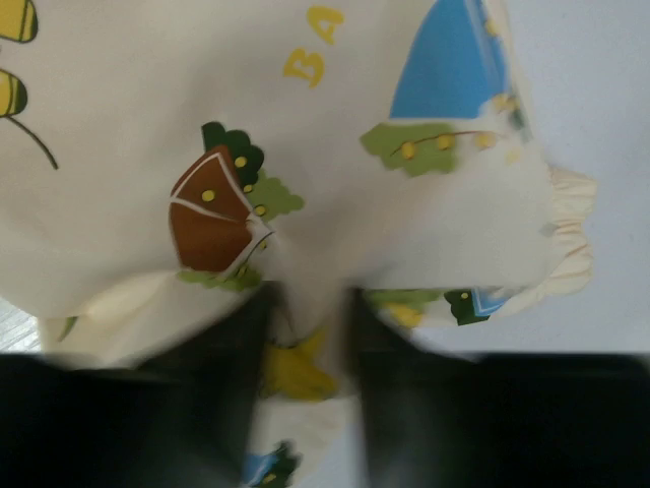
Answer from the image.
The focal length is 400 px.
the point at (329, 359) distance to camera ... 13.2 cm.
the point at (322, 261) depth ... 13.5 cm.
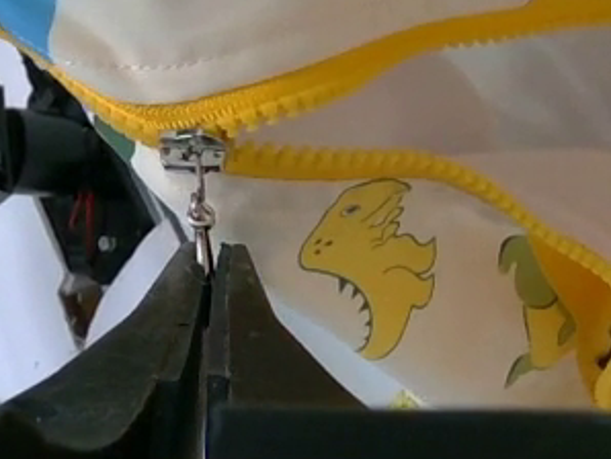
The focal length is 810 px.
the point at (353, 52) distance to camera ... 13.2 cm.
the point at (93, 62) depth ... 12.8 cm.
